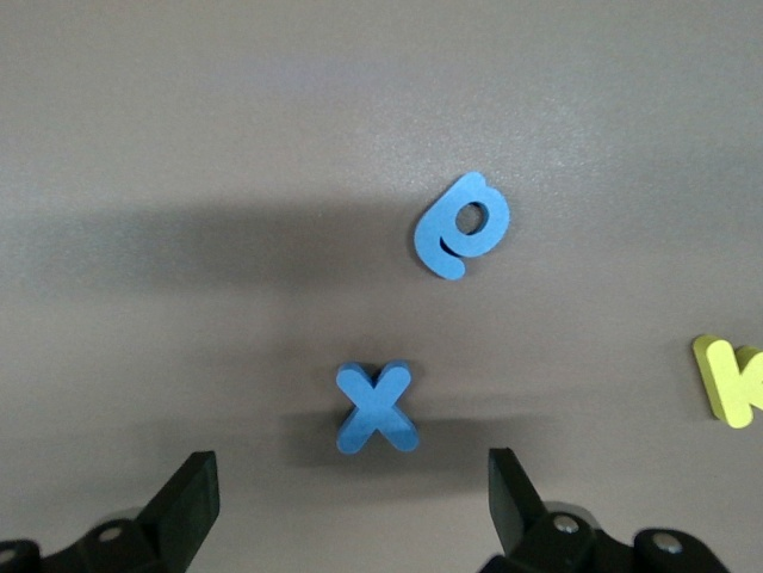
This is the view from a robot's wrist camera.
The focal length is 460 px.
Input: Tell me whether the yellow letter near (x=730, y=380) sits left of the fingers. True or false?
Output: false
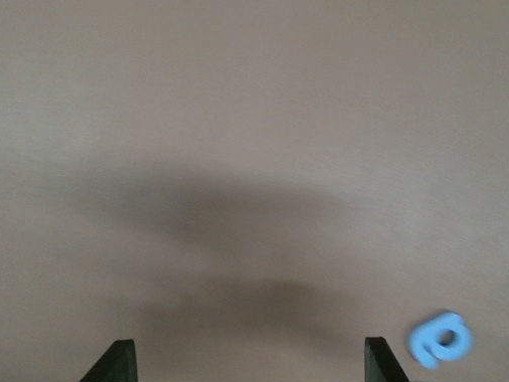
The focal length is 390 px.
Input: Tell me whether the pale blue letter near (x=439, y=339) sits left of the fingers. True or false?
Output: false
